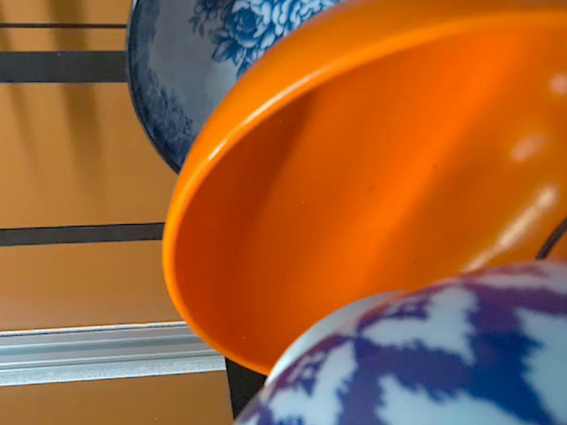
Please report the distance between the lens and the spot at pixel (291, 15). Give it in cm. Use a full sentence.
The spot at pixel (291, 15) sits 20.8 centimetres from the camera.
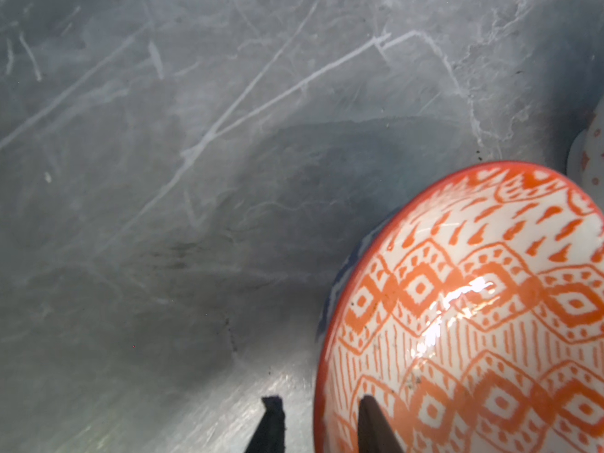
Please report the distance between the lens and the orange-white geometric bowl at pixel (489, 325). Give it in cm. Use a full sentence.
The orange-white geometric bowl at pixel (489, 325) sits 12.1 centimetres from the camera.
